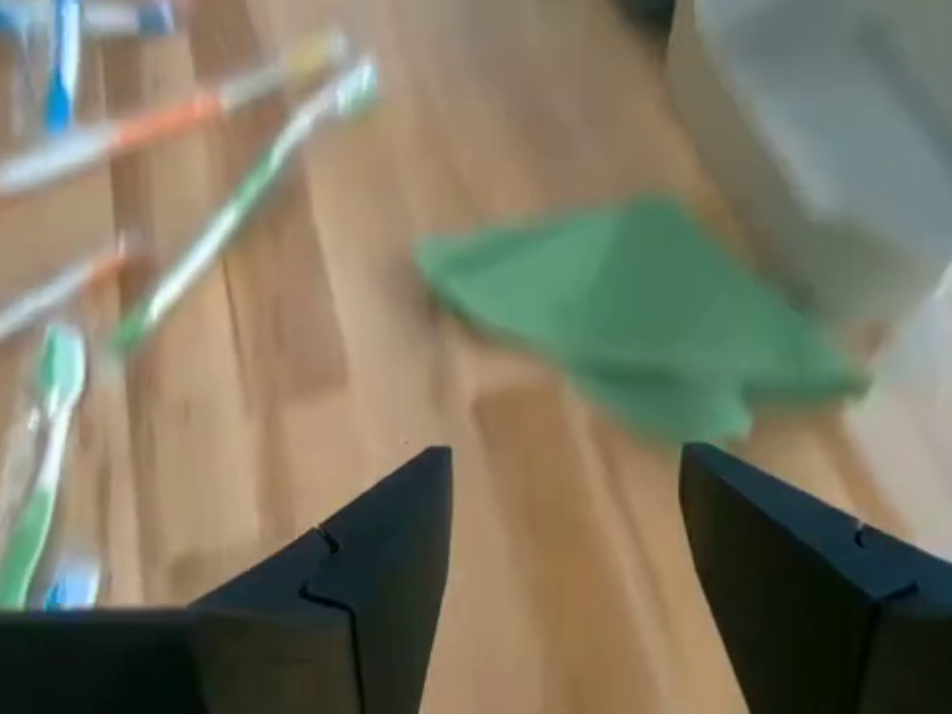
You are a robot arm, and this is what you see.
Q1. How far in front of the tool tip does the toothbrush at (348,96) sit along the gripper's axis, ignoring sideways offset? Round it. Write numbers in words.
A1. Twenty-five centimetres.

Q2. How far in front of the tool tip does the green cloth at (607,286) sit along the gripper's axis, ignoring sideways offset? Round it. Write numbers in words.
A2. Eighteen centimetres.

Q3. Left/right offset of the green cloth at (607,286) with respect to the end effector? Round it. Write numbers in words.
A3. Right three centimetres.

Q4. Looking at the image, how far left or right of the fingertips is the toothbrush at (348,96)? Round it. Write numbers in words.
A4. Left nine centimetres.

